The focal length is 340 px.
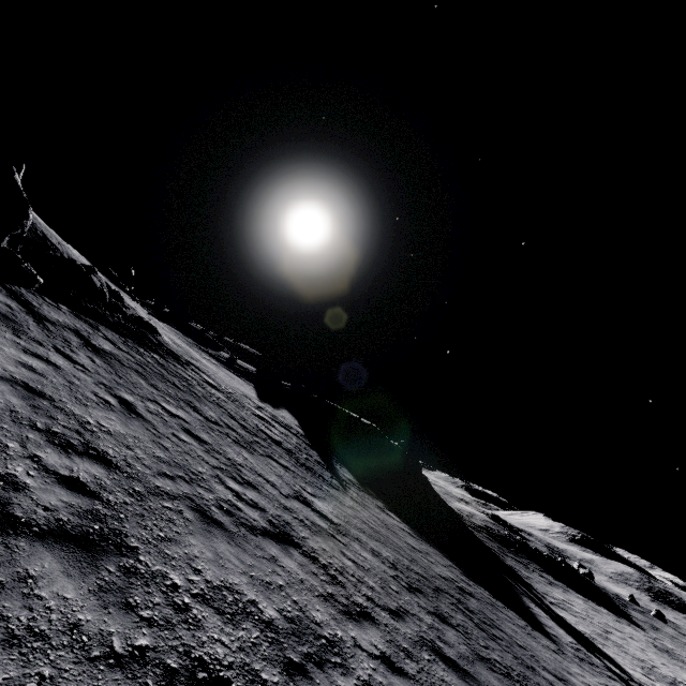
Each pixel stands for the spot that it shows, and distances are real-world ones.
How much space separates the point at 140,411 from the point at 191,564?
5517 mm

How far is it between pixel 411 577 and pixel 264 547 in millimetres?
6255

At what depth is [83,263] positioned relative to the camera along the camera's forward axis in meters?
21.8

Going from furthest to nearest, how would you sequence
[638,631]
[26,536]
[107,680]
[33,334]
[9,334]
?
[638,631], [33,334], [9,334], [26,536], [107,680]

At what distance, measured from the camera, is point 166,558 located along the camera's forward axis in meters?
4.81

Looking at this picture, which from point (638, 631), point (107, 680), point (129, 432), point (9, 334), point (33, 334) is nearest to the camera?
point (107, 680)

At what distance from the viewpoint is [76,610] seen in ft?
11.2

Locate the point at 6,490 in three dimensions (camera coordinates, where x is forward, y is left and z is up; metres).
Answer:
(4.20, 4.11, -1.80)

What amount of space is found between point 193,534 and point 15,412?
3618mm

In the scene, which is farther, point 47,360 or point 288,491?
point 288,491

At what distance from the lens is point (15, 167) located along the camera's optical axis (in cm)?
1415

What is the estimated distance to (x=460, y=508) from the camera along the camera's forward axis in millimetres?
52094

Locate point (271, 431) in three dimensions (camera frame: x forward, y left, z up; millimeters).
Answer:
(17891, 3718, -4612)

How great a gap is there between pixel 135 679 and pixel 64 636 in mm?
757

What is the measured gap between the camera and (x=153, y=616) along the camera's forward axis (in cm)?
387

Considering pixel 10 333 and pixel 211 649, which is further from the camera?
pixel 10 333

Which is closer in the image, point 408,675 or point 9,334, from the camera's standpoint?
point 408,675

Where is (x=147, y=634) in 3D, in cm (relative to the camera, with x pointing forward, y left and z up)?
(364, 207, -309)

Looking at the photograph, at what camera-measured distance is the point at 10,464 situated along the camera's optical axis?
4609 mm

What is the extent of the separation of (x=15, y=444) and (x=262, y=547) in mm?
4413

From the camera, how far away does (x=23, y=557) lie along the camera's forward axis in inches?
140

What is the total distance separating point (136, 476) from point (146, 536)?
1.60m

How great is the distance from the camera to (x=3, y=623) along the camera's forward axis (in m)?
2.93
